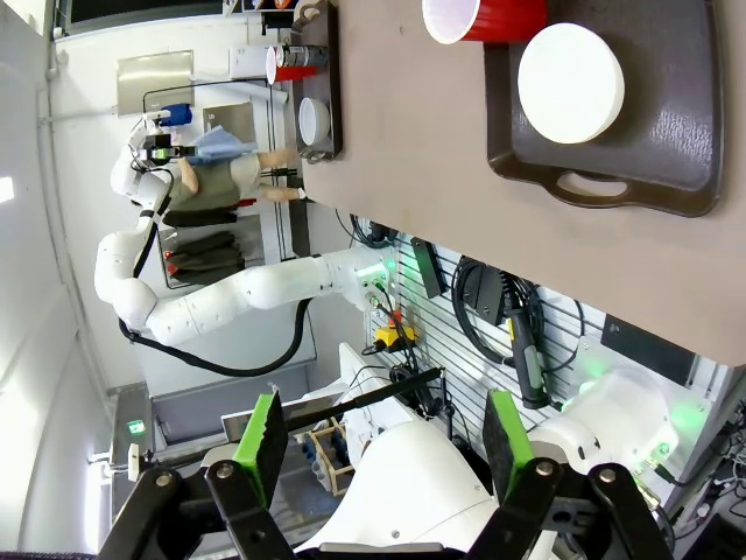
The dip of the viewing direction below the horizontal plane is 24 deg.
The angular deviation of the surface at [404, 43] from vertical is 90 deg.
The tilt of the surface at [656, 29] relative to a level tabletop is 1 deg.
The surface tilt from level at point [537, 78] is 0 deg.
